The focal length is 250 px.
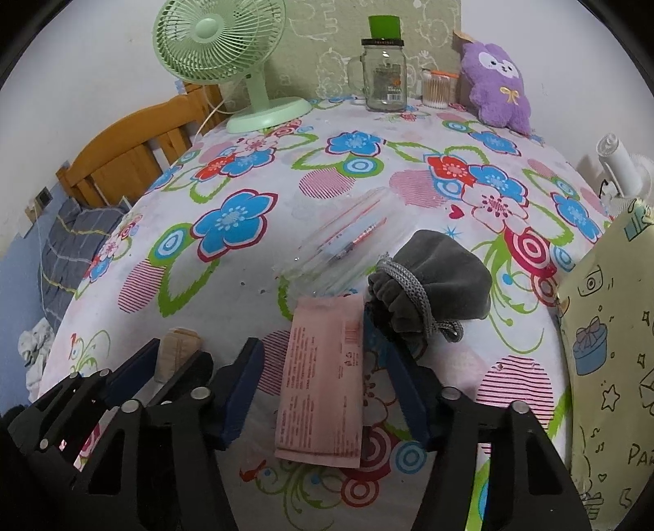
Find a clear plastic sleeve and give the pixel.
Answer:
(343, 241)

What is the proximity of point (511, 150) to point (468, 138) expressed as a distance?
0.227ft

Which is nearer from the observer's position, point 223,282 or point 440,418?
point 440,418

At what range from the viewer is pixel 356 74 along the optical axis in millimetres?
400

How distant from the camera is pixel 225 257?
18.3cm

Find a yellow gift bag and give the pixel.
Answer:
[612,347]

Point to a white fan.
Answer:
[617,167]

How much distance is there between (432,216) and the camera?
182 millimetres

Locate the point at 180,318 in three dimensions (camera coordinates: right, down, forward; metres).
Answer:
(-0.101, 0.027, 0.155)

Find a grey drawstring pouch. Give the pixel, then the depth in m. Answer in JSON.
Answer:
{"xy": [437, 281], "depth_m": 0.100}

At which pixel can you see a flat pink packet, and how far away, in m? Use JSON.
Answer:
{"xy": [323, 391], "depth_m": 0.108}

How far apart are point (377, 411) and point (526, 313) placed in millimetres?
112

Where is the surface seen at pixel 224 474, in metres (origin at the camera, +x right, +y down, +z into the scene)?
(-0.052, 0.100, 0.093)

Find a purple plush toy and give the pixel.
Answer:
[497,88]

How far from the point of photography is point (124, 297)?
0.175 m

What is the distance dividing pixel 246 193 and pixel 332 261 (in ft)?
0.470

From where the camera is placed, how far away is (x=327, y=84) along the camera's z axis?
43.0 cm

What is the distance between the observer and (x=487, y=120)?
1.016 ft

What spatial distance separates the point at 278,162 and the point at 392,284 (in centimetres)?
22.8

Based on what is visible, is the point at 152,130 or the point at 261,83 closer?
the point at 261,83

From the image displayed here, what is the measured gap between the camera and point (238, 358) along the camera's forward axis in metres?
0.097

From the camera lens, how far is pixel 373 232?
0.516 ft

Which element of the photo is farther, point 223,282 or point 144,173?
point 144,173
